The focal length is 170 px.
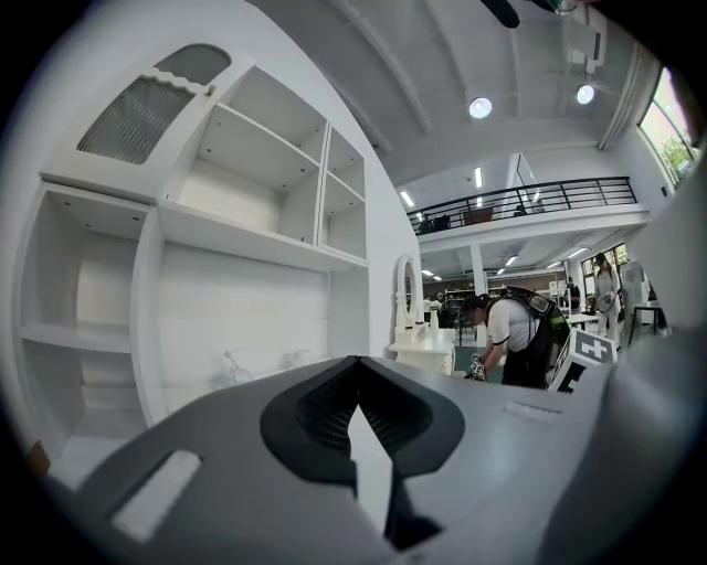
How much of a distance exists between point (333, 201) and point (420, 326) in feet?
4.784

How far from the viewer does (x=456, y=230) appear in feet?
11.127

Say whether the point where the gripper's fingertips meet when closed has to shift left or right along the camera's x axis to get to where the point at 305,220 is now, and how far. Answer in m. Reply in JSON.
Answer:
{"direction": "left", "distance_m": 0.166}

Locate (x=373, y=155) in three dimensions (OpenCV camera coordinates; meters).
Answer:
(0.204, -1.290, 1.474)

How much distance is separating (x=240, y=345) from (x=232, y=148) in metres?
0.644

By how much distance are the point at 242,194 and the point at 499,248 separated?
17.668ft

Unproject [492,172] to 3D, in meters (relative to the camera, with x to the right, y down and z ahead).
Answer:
(4.192, -3.275, 3.671)

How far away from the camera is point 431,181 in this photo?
174.20 inches

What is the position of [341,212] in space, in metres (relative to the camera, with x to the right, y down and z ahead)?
(-0.061, -0.343, 0.806)

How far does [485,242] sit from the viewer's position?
10.047 feet

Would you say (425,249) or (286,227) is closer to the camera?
(286,227)

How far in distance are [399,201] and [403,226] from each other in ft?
1.086

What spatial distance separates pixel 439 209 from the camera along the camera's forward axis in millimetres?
4162

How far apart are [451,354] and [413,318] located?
650 millimetres

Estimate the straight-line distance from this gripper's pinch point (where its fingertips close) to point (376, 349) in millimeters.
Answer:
1116

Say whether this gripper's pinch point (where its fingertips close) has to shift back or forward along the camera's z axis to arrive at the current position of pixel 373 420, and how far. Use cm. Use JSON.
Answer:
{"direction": "back", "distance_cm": 2.5}

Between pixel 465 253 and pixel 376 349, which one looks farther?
pixel 465 253

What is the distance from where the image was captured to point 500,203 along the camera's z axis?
10.090 ft

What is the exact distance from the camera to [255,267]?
0.549m

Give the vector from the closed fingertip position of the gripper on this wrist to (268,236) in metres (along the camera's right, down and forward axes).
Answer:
(-0.209, -0.156, 0.253)

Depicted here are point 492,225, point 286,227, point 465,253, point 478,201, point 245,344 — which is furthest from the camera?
point 465,253

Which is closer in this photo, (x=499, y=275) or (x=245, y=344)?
(x=245, y=344)

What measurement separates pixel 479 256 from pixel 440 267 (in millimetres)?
2151

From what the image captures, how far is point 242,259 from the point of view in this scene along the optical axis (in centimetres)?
51.2

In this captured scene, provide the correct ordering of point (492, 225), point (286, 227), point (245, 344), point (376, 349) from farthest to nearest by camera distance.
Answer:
point (492, 225) > point (376, 349) > point (286, 227) > point (245, 344)

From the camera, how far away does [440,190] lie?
15.020ft

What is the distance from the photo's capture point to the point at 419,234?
417.2 cm
